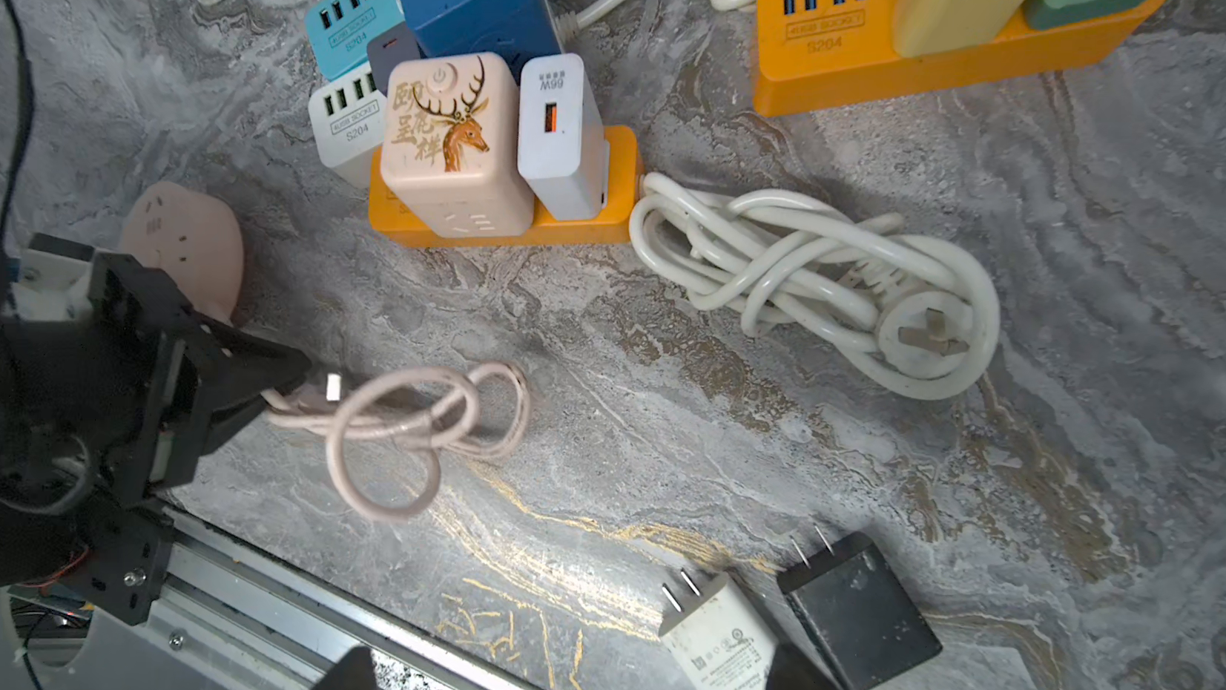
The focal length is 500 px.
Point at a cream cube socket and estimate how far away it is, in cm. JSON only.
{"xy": [452, 115], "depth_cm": 21.9}
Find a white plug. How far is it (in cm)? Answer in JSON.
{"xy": [561, 125], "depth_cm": 21.7}
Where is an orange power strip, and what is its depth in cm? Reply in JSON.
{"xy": [828, 59], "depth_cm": 24.1}
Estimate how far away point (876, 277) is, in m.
0.217
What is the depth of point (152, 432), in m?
0.233
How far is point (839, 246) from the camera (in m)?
0.211
